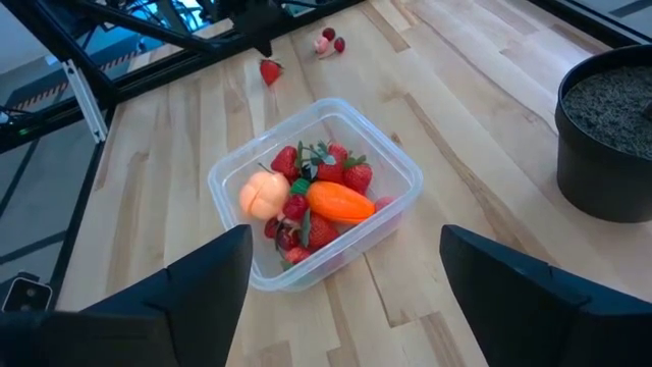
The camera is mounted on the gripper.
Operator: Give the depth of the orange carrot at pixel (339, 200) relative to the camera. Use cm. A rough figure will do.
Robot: 32
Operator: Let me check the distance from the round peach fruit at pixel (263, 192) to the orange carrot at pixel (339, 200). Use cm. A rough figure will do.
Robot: 8
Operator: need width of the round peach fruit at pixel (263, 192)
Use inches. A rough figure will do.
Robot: 2
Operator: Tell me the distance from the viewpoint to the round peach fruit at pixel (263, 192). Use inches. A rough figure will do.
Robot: 13
